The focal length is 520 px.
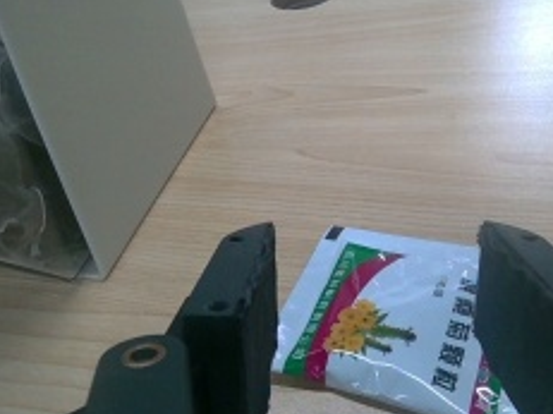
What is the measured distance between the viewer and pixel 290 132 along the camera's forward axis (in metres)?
0.27

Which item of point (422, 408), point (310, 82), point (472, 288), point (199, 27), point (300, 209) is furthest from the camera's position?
point (199, 27)

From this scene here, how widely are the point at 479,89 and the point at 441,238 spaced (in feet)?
0.34

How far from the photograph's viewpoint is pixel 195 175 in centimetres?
25.7

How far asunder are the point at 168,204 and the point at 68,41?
0.259 ft

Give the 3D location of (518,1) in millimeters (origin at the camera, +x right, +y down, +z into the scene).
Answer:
(151, -128, 315)

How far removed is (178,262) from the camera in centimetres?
21.7

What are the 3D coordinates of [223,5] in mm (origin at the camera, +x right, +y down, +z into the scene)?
(-38, -151, 406)

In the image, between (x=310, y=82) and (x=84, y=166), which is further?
(x=310, y=82)

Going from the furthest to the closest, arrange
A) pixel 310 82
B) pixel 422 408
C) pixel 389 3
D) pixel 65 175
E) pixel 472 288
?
pixel 389 3 > pixel 310 82 > pixel 65 175 > pixel 472 288 > pixel 422 408

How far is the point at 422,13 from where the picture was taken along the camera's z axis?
1.082 feet

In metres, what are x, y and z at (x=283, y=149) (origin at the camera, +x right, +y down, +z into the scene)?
(0.004, -0.028, 0.257)

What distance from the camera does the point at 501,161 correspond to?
0.709 ft

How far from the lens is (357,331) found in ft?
0.53

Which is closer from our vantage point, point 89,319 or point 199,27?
point 89,319

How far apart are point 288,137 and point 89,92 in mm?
95

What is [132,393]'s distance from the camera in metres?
0.06

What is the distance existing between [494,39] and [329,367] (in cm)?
22.3

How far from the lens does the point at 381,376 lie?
0.496ft

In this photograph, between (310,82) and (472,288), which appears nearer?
(472,288)

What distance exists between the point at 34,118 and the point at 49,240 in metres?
0.05

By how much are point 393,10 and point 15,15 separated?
0.782 ft

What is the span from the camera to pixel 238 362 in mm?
73
